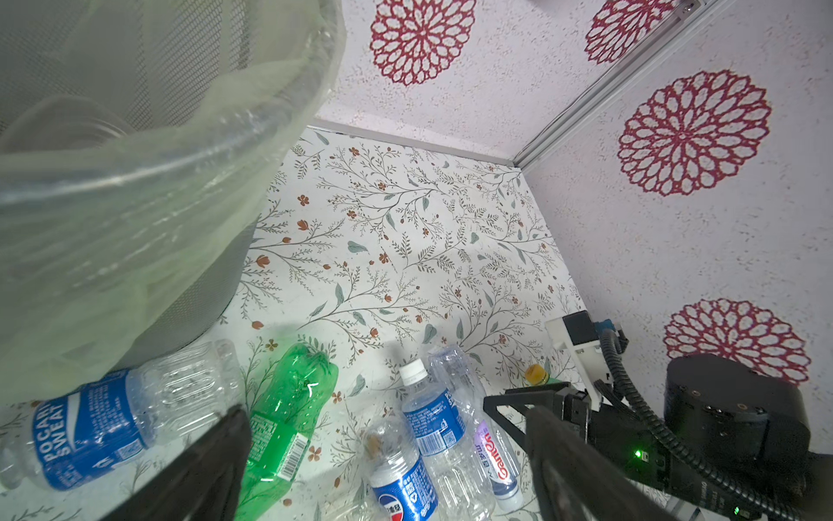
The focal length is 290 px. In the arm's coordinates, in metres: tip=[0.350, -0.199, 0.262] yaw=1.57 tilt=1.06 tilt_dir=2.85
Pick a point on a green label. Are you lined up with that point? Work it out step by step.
Green label: at (279, 443)
Where the gripper would land if lowered vertically: (290, 433)
Error right in the image ≈ -0.008 m
Error up in the image ≈ -0.007 m
Image right, in the arm's axes = (cos(yaw), sin(yaw)) = (cos(1.57), sin(1.57)) = (0.001, 1.000)
Image up, in the arm's axes = (-sin(yaw), cos(yaw)) = (-1.000, 0.001)
Move = error right × image right + error up × image up = -0.008 × (0.001, 1.000) + (-0.007) × (-1.000, 0.001) = (0.007, -0.008) m
Target = tip + move = (0.350, -0.199) + (0.007, -0.008) = (0.357, -0.207) m
Length of the move = √(0.007² + (-0.008)²) = 0.011 m
Lined up (within 0.02 m)? 0.011 < 0.02, so yes
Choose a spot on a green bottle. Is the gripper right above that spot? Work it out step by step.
Green bottle: at (287, 407)
Where the gripper would land if lowered vertically: (290, 433)
Error right in the image ≈ -0.005 m
Error up in the image ≈ 0.018 m
Image right, in the arm's axes = (cos(yaw), sin(yaw)) = (cos(1.57), sin(1.57)) = (0.001, 1.000)
Image up, in the arm's axes = (-sin(yaw), cos(yaw)) = (-1.000, 0.001)
Move = error right × image right + error up × image up = -0.005 × (0.001, 1.000) + 0.018 × (-1.000, 0.001) = (-0.018, -0.005) m
Target = tip + move = (0.350, -0.199) + (-0.018, -0.005) = (0.332, -0.204) m
Length of the move = √((-0.018)² + (-0.005)²) = 0.019 m
Lined up (within 0.02 m)? 0.019 < 0.02, so yes
